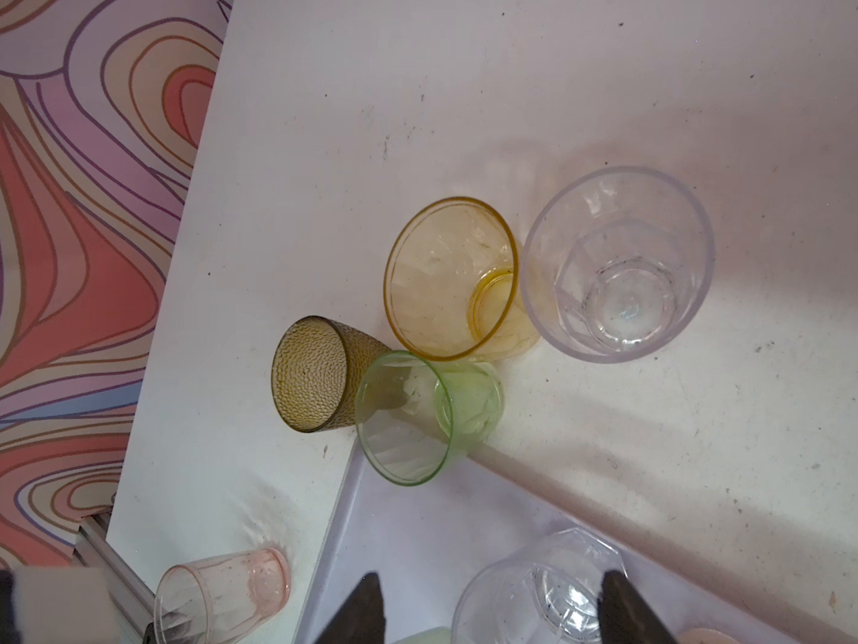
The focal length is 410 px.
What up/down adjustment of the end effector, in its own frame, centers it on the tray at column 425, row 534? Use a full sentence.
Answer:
In the gripper's own frame, the vertical correction needed to align with the tray at column 425, row 534 is 6.3 inches down.
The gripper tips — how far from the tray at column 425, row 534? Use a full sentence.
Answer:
The Euclidean distance from the gripper fingertips to the tray at column 425, row 534 is 9.2 inches.
